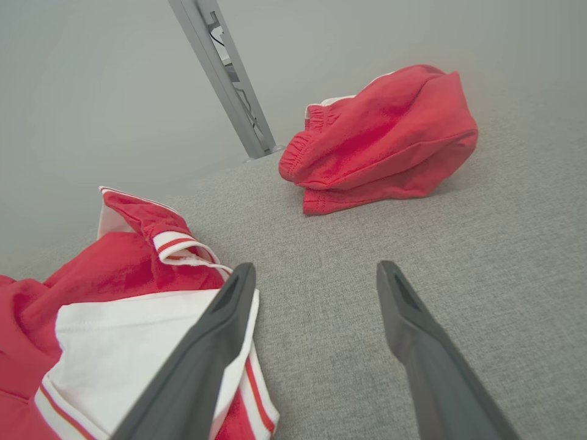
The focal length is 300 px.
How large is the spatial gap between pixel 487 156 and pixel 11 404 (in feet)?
1.202

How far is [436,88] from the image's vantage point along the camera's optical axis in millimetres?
201

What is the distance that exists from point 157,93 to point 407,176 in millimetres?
533

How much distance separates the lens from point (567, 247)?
0.496 ft

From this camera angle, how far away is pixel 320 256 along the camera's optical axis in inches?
8.01

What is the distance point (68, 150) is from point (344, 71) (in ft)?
1.893

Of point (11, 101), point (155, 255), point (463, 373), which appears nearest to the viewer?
point (463, 373)

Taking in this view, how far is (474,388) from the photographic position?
0.194 feet

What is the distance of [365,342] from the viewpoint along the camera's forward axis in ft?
0.501

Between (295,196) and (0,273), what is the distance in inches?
16.11

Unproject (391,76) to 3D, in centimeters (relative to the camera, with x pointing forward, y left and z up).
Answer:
(23.2, -7.7, 11.3)

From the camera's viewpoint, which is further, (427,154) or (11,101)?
(11,101)

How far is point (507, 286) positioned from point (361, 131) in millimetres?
136

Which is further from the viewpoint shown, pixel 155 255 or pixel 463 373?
pixel 155 255

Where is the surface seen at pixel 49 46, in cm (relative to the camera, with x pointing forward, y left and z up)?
(51.0, 41.0, 29.3)

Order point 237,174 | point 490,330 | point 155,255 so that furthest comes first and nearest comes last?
point 237,174 > point 155,255 > point 490,330

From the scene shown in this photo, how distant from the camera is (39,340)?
19.9cm

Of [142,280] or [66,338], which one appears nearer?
[66,338]

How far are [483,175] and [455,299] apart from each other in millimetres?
109

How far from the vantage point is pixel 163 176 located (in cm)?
68.5

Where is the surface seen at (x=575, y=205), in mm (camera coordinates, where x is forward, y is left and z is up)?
(169, -171, 9)

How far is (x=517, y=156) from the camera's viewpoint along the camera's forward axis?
0.218m

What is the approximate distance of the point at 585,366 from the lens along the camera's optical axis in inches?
4.51
